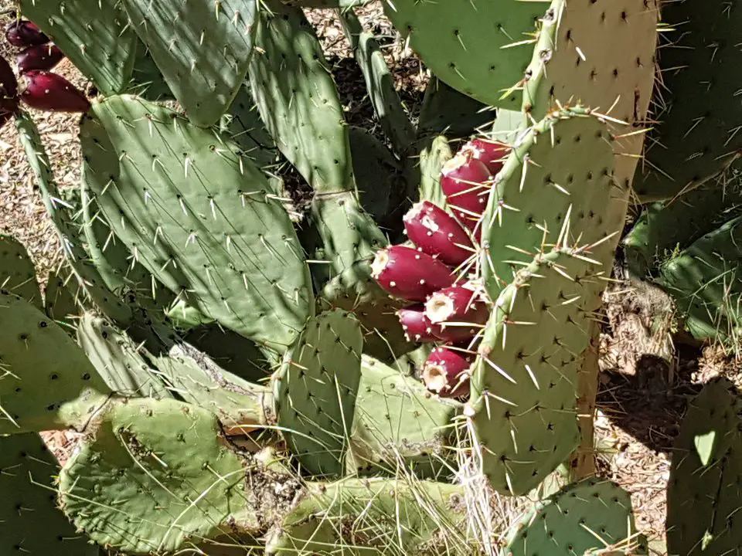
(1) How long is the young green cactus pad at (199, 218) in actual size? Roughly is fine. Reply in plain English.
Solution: I'd guess 10 in.
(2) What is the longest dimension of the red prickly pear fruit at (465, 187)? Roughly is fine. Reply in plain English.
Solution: Roughly 2 in at its longest.
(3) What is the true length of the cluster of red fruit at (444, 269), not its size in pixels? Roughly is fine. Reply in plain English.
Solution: Best guess, 7 in.
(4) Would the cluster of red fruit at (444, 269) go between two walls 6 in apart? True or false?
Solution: True
